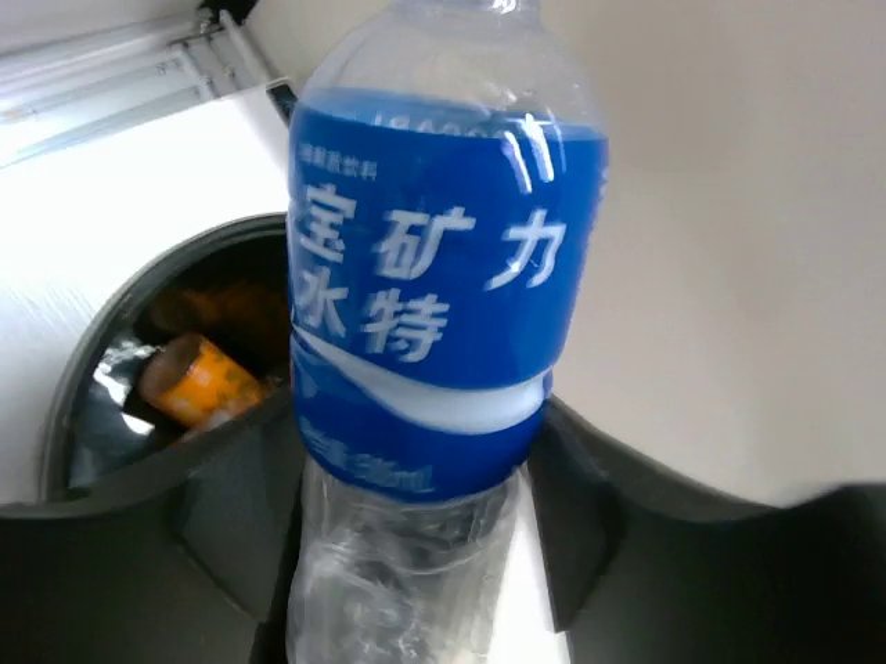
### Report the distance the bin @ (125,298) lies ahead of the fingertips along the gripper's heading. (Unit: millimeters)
62 millimeters.

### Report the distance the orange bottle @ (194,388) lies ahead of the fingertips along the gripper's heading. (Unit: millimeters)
149 millimeters.

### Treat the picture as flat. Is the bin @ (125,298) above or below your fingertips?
Above.

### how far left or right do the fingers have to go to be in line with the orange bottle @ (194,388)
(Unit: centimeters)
Left by 17.8 centimeters.

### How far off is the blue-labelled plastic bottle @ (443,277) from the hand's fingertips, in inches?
2.8 inches.

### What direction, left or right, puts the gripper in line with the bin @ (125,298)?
Left.

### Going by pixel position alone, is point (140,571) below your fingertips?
Yes.

